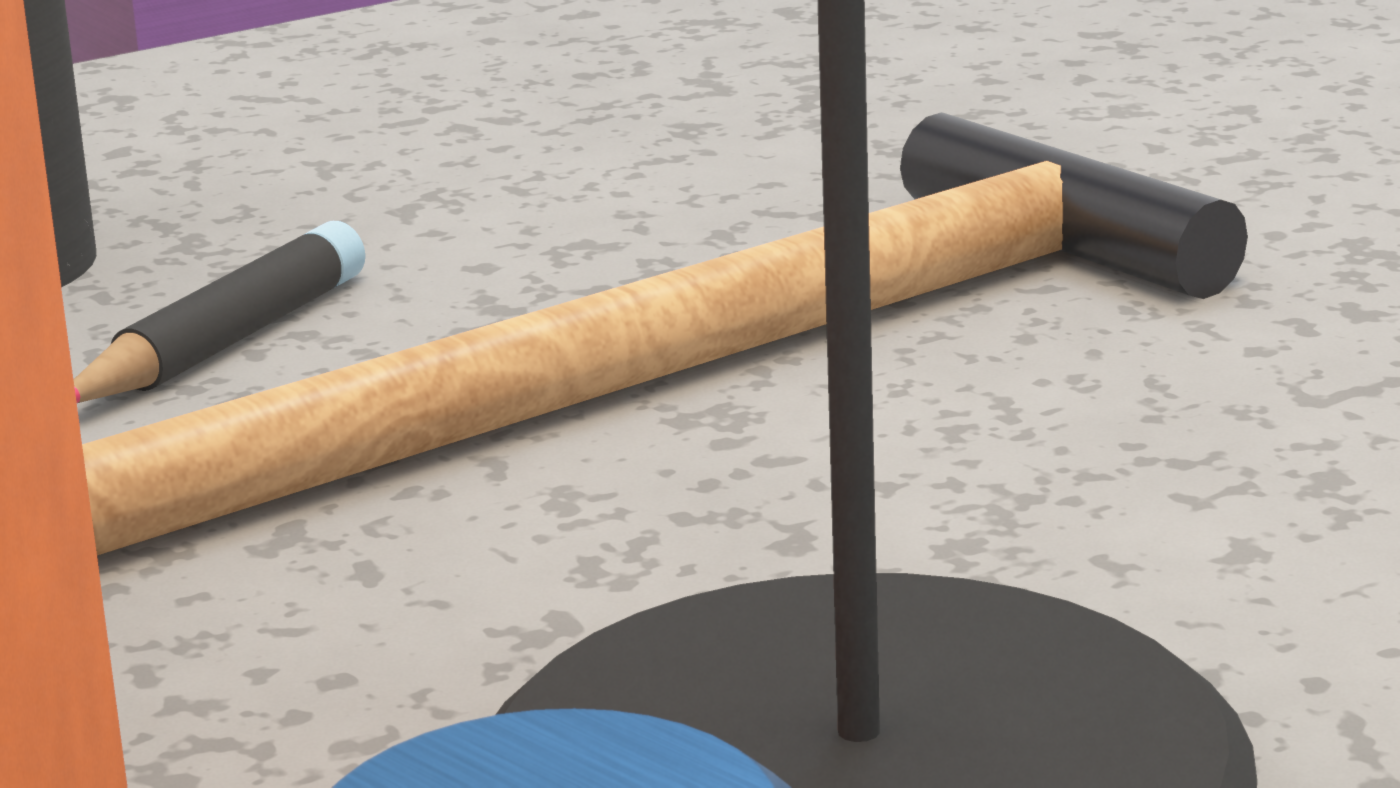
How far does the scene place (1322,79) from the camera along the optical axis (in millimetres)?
957

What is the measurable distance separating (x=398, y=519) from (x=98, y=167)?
301mm

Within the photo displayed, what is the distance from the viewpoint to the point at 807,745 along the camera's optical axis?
526 millimetres

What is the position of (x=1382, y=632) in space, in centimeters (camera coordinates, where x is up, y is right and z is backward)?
(-4.8, 13.8, -59.6)

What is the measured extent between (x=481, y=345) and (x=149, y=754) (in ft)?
0.53

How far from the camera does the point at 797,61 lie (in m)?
1.00

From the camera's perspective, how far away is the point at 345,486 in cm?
68.6

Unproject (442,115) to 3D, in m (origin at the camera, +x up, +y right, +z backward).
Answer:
(0.091, -0.084, -0.961)

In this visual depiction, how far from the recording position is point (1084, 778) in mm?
511

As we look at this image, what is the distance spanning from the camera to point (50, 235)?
49.0 centimetres

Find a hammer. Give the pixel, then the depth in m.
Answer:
(661,327), 0.723 m

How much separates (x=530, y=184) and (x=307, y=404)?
231 millimetres

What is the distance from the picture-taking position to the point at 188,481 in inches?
25.68

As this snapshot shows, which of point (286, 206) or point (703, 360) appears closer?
point (703, 360)

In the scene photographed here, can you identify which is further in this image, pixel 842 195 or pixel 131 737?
pixel 131 737

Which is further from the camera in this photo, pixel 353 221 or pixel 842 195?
pixel 353 221

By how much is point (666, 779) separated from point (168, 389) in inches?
19.03

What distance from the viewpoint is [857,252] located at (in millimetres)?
488
